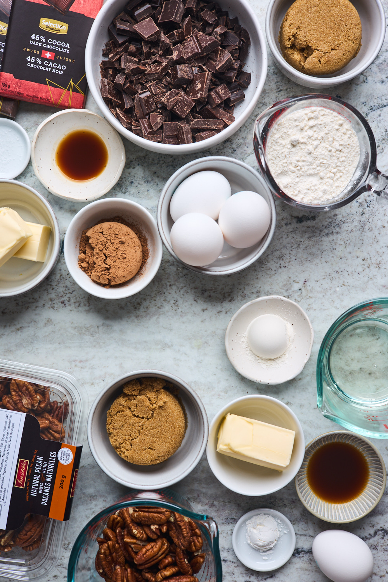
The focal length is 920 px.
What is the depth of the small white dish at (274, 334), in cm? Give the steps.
Edge pixels: (224, 340), (313, 340)
True size ≈ 8.0 cm
Apparent size = 313 − 224 = 89 px
Depth = focal length × true size ÷ apparent size = 920 × 8.0 ÷ 89 = 82.7 cm
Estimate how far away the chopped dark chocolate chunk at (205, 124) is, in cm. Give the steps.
Edge pixels: (189, 123), (224, 124)
True size ≈ 3.1 cm
Apparent size = √((224 − 189)² + (124 − 123)²) = 35 px
Depth = focal length × true size ÷ apparent size = 920 × 3.1 ÷ 35 = 81.5 cm
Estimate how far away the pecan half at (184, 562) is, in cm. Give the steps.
Edge pixels: (176, 547), (188, 574)
True size ≈ 2.5 cm
Apparent size = √((188 − 176)² + (574 − 547)²) = 30 px
Depth = focal length × true size ÷ apparent size = 920 × 2.5 ÷ 30 = 76.7 cm
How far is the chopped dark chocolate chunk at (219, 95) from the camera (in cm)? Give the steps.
Edge pixels: (208, 101), (228, 89)
True size ≈ 2.1 cm
Apparent size = √((228 − 208)² + (101 − 89)²) = 23 px
Depth = focal length × true size ÷ apparent size = 920 × 2.1 ÷ 23 = 84.0 cm
